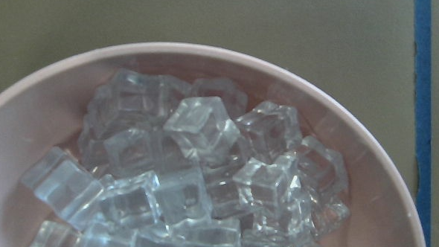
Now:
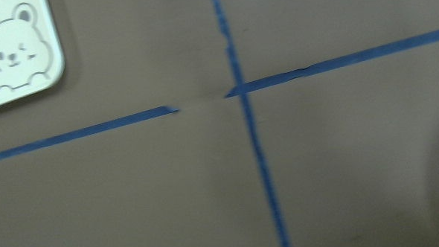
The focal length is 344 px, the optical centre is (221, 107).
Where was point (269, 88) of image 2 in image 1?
out of view
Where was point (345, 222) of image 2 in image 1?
out of view
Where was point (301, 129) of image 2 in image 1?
out of view
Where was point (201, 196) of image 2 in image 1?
out of view
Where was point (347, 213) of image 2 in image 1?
out of view
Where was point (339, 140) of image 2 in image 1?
out of view
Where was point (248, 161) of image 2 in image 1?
out of view
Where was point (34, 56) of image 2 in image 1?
out of view
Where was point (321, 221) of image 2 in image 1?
out of view
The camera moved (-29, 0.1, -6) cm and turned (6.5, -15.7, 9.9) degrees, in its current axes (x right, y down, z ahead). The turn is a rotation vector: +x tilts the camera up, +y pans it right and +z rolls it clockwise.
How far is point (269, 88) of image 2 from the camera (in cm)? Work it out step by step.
Match in image 1: out of view, so can't triangulate
Depth ~ 35.3 cm
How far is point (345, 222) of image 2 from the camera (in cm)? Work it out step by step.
Match in image 1: out of view, so can't triangulate
Depth ~ 34.3 cm
